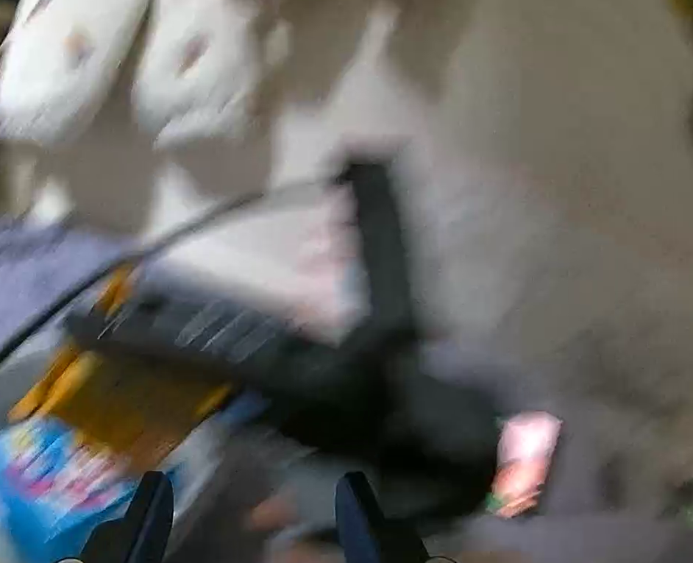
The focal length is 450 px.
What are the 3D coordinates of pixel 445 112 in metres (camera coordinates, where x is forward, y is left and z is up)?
(0.564, -0.137, 0.225)

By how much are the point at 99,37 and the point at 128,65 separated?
6.3cm

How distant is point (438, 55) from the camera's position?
0.545m

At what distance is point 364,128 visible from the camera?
57.8cm

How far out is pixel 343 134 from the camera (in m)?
0.581

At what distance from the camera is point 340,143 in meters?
0.585

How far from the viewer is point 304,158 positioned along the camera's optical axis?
593mm

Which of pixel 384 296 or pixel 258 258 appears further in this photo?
pixel 258 258

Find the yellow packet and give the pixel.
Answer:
(115, 401)

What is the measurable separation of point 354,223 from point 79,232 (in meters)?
0.592

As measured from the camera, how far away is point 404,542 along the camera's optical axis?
7.8cm

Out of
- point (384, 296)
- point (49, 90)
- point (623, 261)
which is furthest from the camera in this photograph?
point (623, 261)

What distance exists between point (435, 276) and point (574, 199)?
0.769 feet

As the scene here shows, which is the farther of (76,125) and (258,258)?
(258,258)

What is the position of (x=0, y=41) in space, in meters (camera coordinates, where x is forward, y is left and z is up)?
(0.490, 0.502, 0.423)

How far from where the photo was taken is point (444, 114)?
564mm

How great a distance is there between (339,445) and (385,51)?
55.9cm

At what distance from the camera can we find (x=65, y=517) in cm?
16.8
